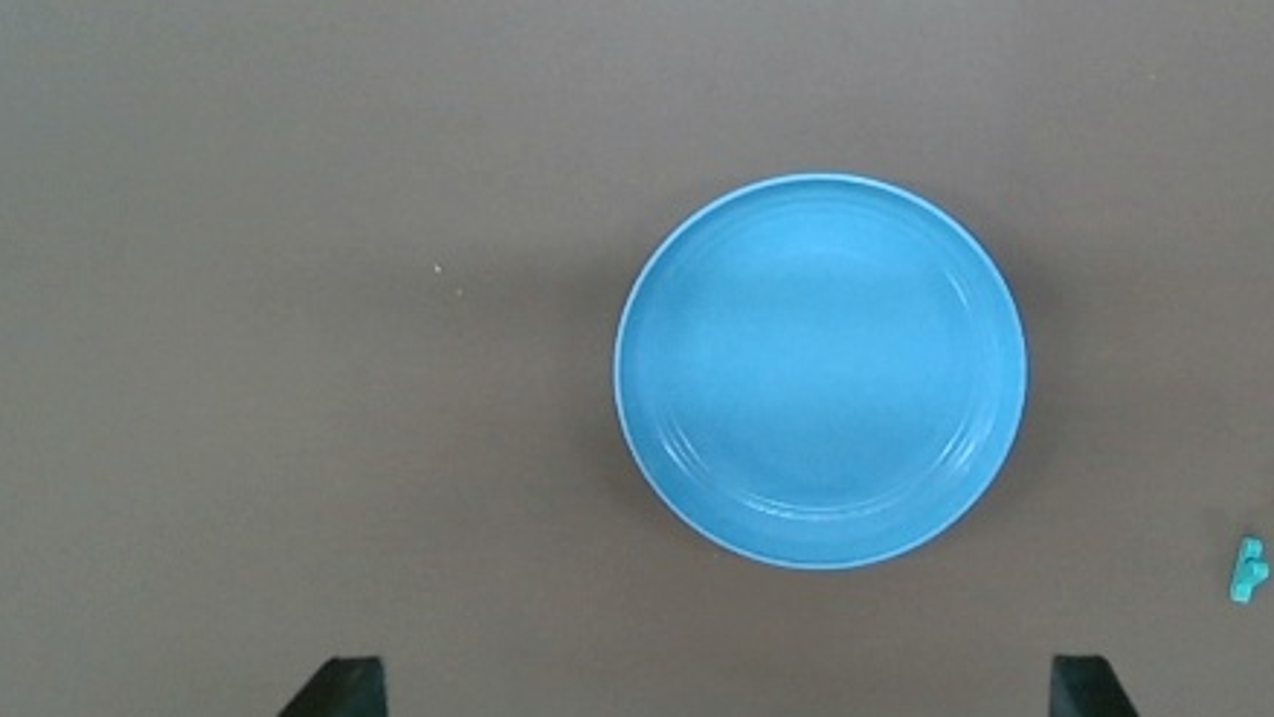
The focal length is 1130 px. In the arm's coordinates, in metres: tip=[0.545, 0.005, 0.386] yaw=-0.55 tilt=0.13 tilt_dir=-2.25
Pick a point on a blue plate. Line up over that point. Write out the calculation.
Blue plate: pixel (819, 343)
Going straight down, the gripper lands at: (784, 210)
Offset right in the picture ≈ 0.017 m
Offset up in the picture ≈ -0.067 m
Picture right, in the arm's axes = (cos(yaw), sin(yaw)) = (cos(-0.55), sin(-0.55)) = (0.853, -0.523)
Picture up, in the arm's axes = (-sin(yaw), cos(yaw)) = (0.523, 0.853)
Move = offset right × picture right + offset up × picture up = 0.017 × (0.853, -0.523) + (-0.067) × (0.523, 0.853) = (-0.021, -0.066) m
Target = tip + move = (0.545, 0.005) + (-0.021, -0.066) = (0.524, -0.061) m
Distance to move = √((-0.021)² + (-0.066)²) = 0.069 m
Lined up to begin with (within 0.02 m)? 0.069 ≥ 0.02, so no
